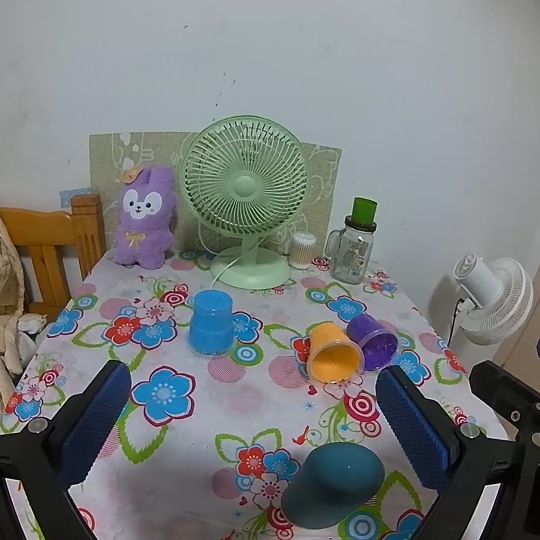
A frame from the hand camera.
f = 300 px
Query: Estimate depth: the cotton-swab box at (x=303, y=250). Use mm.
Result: 671 mm.
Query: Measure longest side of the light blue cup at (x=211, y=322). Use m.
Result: 0.093 m.
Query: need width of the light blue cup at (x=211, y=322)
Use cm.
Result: 6.0 cm.
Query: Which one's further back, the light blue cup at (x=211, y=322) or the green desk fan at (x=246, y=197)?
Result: The green desk fan.
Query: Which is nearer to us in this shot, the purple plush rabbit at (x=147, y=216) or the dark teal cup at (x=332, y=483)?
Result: The dark teal cup.
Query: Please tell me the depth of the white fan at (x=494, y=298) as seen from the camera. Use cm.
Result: 64.2 cm.
